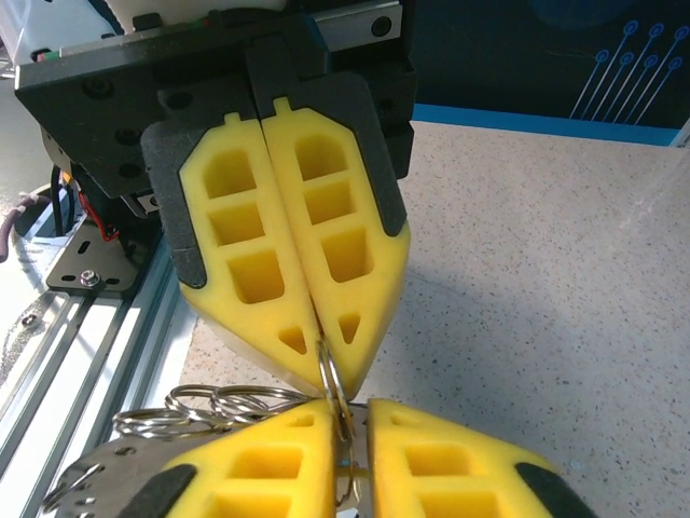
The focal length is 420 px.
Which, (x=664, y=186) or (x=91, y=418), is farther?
(x=664, y=186)

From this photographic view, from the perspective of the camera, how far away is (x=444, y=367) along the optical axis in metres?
0.33

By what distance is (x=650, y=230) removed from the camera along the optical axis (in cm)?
47.7

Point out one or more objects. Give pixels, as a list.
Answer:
- keyring [332, 383]

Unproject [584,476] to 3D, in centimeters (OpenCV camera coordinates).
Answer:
(16.2, 14.5, 28.4)

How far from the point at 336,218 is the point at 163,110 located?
53mm

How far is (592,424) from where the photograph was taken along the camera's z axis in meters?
0.31

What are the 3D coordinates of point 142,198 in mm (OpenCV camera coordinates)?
(-66, -21, 136)

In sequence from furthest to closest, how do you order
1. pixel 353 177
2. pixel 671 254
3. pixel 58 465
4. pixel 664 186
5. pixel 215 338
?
pixel 664 186 > pixel 671 254 > pixel 215 338 > pixel 58 465 > pixel 353 177

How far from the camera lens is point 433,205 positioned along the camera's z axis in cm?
46.7

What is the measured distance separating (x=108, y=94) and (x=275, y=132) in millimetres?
43

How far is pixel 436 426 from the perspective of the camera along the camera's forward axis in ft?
0.25

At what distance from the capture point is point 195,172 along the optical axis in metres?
0.09

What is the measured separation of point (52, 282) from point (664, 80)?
2.688 feet

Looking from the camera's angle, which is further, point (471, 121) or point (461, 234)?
point (471, 121)

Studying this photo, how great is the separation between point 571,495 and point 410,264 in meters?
0.35

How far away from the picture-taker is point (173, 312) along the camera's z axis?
0.35 metres

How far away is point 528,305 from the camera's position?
0.38m
